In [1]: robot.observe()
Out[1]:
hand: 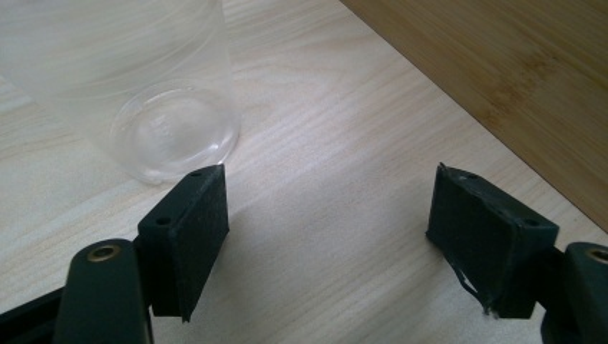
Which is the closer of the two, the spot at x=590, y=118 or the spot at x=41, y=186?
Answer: the spot at x=590, y=118
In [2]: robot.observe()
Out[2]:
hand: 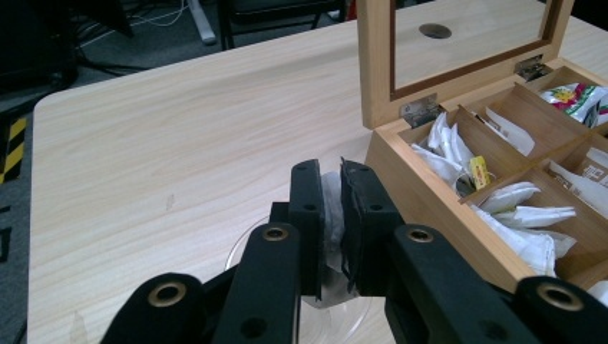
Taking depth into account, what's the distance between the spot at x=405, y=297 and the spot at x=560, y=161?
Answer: 10 inches
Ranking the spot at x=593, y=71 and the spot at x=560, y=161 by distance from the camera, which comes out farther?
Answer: the spot at x=593, y=71
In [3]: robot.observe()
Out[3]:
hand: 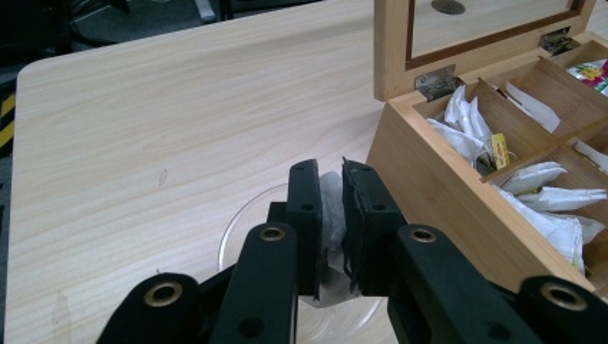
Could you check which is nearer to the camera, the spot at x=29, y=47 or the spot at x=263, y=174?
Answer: the spot at x=263, y=174
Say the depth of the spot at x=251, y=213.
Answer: 10 inches
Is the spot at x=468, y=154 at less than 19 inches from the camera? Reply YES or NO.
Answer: YES
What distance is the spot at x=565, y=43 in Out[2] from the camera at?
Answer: 18 inches
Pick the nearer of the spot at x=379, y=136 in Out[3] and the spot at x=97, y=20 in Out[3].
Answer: the spot at x=379, y=136 in Out[3]
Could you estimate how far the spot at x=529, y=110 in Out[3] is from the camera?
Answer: 10 inches
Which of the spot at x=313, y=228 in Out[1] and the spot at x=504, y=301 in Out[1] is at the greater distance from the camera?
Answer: the spot at x=313, y=228 in Out[1]
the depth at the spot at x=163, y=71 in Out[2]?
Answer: 16 inches
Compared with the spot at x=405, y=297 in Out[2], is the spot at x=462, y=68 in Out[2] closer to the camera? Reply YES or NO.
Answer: NO
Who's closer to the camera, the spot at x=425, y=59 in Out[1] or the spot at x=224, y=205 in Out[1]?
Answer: the spot at x=224, y=205 in Out[1]
